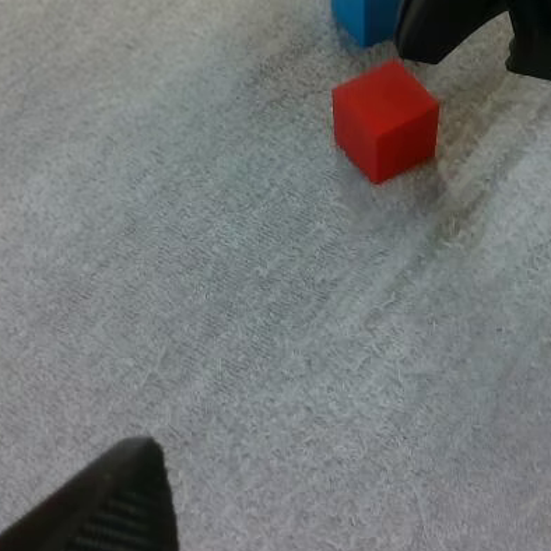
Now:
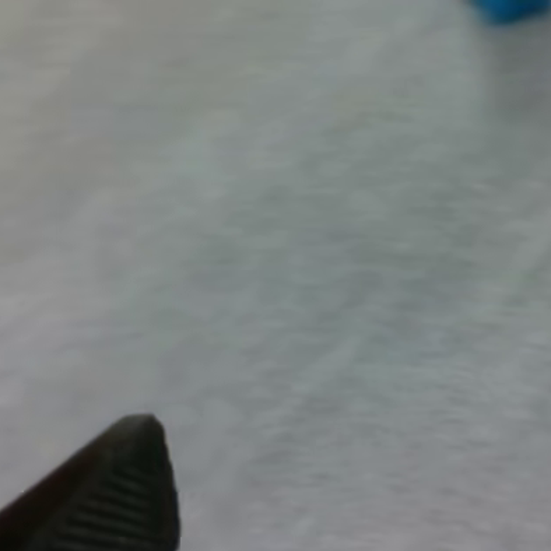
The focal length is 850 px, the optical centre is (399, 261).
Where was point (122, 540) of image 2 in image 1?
on the gripper
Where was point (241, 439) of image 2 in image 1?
hidden
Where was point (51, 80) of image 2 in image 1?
out of view
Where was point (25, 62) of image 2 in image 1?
out of view
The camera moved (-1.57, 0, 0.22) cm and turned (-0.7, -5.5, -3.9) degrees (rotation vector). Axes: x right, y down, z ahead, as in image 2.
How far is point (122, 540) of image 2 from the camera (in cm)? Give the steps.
Match in image 1: it moves with the camera, so can't triangulate
Depth by eye ~ 8.4 cm
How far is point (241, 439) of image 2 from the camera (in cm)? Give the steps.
Match in image 1: hidden, so can't triangulate
Depth by eye ~ 32.1 cm
